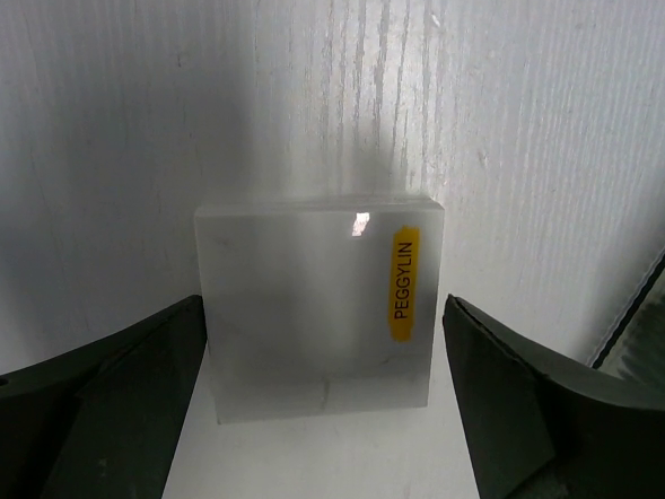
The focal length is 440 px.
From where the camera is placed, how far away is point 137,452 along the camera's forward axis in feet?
0.330

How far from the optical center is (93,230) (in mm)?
137

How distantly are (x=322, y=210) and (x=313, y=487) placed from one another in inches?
4.79

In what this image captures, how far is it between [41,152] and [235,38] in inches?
2.55

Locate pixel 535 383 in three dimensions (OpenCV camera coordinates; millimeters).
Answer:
(37, 24, 79)

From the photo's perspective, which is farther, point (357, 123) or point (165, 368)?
point (357, 123)

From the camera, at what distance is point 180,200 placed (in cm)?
13.7

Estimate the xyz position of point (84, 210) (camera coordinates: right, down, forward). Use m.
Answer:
(-0.075, -0.012, 0.135)

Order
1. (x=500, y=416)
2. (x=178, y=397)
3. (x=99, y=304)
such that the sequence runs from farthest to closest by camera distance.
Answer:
1. (x=99, y=304)
2. (x=178, y=397)
3. (x=500, y=416)

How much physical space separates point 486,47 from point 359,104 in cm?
4.2

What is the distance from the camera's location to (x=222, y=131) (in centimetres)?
13.2

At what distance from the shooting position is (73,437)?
0.077m

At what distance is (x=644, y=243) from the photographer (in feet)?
0.531

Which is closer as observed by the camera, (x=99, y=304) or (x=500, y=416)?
(x=500, y=416)

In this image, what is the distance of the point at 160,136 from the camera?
131 mm

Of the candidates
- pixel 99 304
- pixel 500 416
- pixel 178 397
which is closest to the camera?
pixel 500 416

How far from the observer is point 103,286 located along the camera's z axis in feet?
0.471

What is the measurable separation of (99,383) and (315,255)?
7.0cm

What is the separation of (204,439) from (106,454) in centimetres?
8.7

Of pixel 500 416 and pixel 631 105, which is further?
pixel 631 105

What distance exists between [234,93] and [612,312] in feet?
0.531

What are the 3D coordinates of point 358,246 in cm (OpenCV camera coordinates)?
(0.8, -0.1, 13.7)

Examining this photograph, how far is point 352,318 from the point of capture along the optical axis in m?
0.144
